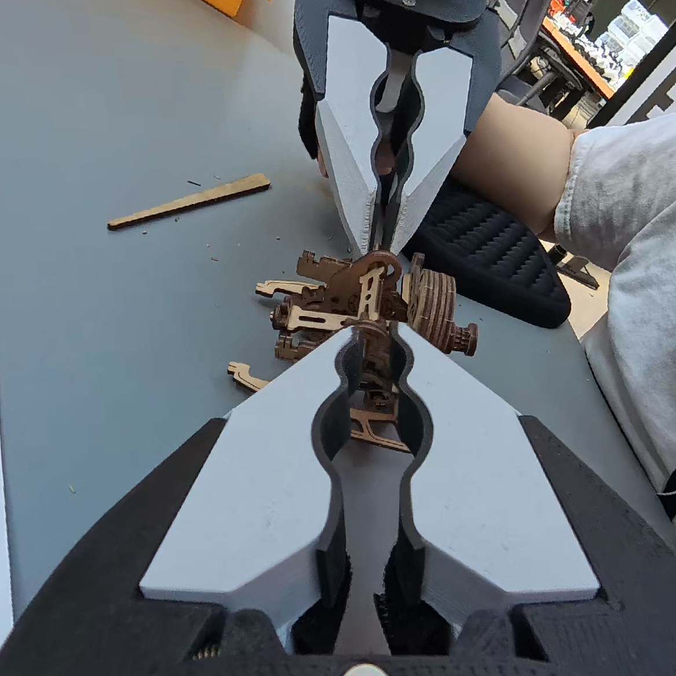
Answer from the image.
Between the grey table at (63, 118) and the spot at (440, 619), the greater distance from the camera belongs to the grey table at (63, 118).
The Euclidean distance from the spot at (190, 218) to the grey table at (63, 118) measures 6.8 cm.
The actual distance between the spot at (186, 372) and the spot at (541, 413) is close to 21.7 cm.
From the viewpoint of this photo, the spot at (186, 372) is 17.7 cm away.
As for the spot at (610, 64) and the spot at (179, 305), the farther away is the spot at (610, 64).
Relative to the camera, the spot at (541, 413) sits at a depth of 28.3 cm.
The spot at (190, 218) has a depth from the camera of 22.9 cm.
